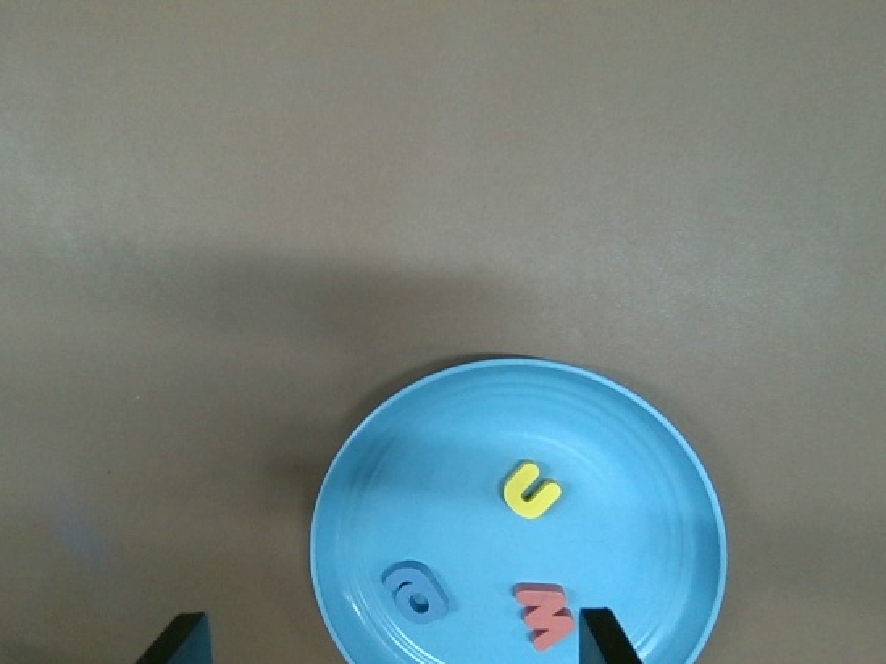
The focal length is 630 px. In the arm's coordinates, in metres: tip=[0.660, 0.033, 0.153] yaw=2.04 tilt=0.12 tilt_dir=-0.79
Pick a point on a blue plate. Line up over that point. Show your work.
Blue plate: at (425, 558)
Going straight down, the gripper lands at: (447, 464)
Gap right in the image: about -0.012 m
Gap up in the image: about -0.051 m
Image right, in the arm's axes = (cos(yaw), sin(yaw)) = (cos(2.04), sin(2.04)) = (-0.452, 0.892)
Image up, in the arm's axes = (-sin(yaw), cos(yaw)) = (-0.892, -0.452)
Move = gap right * image right + gap up * image up = -0.012 * (-0.452, 0.892) + (-0.051) * (-0.892, -0.452) = (0.051, 0.012) m
Target = tip + move = (0.660, 0.033) + (0.051, 0.012) = (0.711, 0.045) m
Length of the move = sqrt(0.051^2 + 0.012^2) = 0.052 m
Lined up before moving (within 0.02 m)? 0.052 >= 0.02, so no
